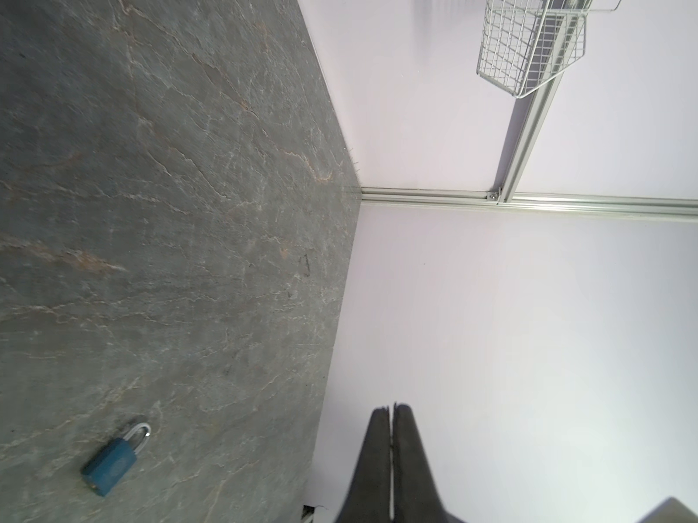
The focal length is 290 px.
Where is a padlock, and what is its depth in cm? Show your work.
Pixel: (102, 473)
Opposite edges: (107, 445), (131, 466)
Size in pixels = sqrt((131 - 107)^2 + (466 - 445)^2) = 32 px
Physical size: about 2.2 cm
Distance from the camera = focal length * physical size / size in pixels = 290 * 2.2 / 32 = 19.9 cm
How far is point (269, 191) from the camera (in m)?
0.383
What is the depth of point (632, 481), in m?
0.573
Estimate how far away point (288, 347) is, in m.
0.463
